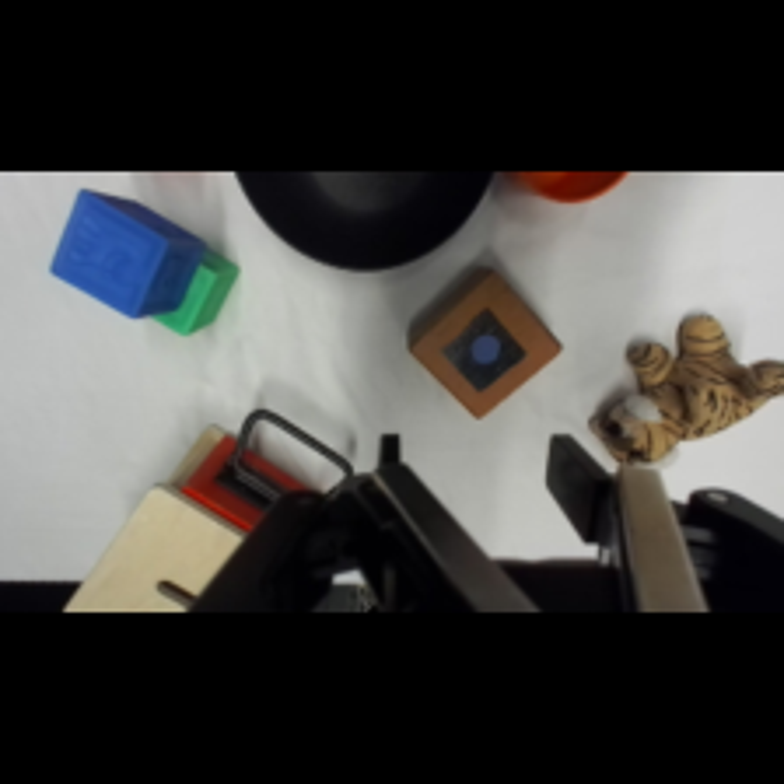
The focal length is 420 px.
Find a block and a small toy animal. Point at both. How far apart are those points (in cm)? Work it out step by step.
Block: at (484, 344), depth: about 33.2 cm
Small toy animal: at (705, 393), depth: about 30.7 cm
Gap in the image plane: about 15.9 cm
Depth gap = 33.2 - 30.7 = 2.5 cm
Straight-line distance = sqrt(gap in the image plane^2 + depth gap^2) = sqrt(15.9^2 + 2.5^2) = 16.1 cm
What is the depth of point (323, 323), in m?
0.368
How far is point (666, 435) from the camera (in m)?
0.345
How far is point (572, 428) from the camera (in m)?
0.397
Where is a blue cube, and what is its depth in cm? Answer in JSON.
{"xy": [120, 253], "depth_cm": 25.3}
